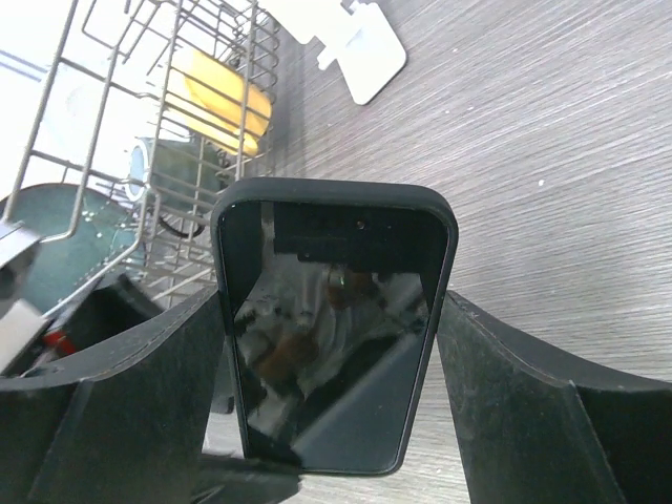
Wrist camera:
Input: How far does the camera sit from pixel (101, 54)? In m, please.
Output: 0.732m
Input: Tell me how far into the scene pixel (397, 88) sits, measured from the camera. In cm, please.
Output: 38.7cm
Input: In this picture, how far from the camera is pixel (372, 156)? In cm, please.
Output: 39.0cm
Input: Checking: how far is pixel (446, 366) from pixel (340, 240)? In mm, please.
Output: 54mm
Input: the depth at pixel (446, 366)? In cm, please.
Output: 13.3cm
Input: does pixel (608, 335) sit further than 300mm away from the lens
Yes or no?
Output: no
